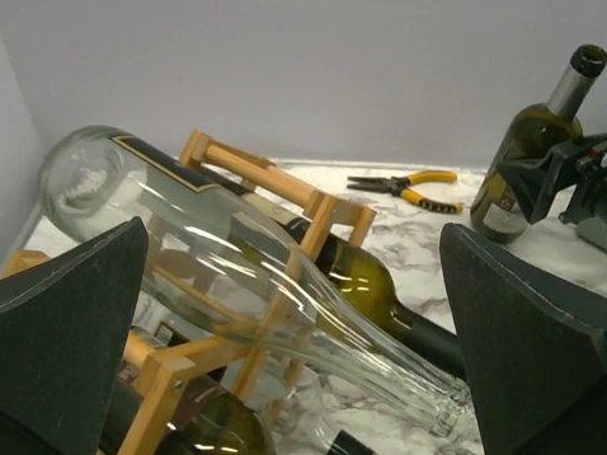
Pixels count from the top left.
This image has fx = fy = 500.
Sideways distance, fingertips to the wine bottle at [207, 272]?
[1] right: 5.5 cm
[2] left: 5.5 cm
2
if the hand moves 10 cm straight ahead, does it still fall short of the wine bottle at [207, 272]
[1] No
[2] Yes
1
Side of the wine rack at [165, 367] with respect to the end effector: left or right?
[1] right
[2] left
2
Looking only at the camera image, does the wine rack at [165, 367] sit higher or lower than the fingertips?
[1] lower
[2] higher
1
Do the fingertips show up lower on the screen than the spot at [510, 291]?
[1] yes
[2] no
2
